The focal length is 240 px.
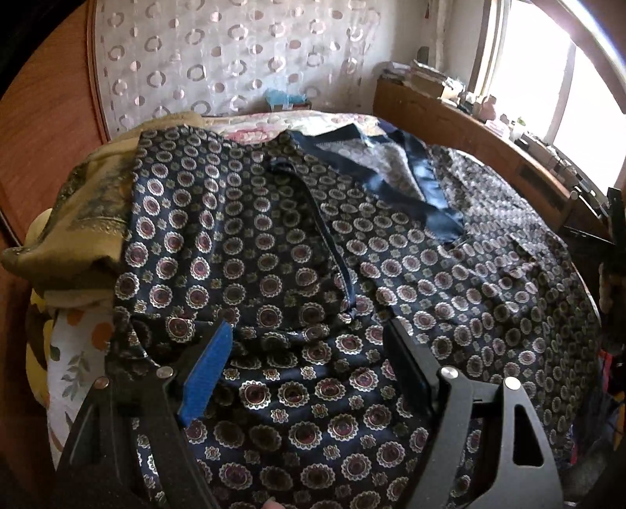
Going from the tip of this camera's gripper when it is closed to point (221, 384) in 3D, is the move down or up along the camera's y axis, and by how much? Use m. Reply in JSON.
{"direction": "down", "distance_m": 0.024}

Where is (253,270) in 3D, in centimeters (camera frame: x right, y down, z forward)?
(-3.5, 0.4, 15.7)

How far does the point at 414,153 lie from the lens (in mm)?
322

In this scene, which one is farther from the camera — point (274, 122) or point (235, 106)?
point (235, 106)

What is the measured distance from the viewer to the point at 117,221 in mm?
114

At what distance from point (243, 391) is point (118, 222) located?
0.399 ft

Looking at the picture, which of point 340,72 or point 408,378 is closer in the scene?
point 408,378

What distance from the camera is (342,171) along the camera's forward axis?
249mm

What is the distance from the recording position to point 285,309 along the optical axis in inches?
5.44

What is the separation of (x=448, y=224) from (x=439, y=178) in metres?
0.120

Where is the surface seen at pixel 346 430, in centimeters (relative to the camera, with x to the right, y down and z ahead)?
(2.0, 8.2, 9.8)

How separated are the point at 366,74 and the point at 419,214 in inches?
82.77

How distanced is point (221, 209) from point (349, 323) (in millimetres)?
130

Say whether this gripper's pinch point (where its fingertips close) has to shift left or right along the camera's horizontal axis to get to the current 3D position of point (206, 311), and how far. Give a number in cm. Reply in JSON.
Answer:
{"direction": "left", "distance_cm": 5.9}

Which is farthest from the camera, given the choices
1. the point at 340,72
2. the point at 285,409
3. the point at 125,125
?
the point at 340,72

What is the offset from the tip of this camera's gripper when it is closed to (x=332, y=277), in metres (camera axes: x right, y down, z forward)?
(0.017, -0.027, 0.023)

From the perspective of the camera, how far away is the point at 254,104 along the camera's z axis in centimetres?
155.2

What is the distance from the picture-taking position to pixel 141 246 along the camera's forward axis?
12.0 centimetres

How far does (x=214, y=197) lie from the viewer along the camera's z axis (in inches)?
7.03

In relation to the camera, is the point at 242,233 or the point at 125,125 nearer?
the point at 242,233

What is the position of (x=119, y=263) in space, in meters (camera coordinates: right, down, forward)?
(-0.106, 0.000, 0.107)

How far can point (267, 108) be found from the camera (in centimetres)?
160.6

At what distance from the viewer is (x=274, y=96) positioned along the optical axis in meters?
1.489

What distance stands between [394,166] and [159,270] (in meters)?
0.279

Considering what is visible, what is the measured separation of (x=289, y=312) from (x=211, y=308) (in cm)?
4.7

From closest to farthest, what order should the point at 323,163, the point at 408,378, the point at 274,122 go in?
the point at 408,378
the point at 323,163
the point at 274,122

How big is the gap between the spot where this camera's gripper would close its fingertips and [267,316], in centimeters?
2.2
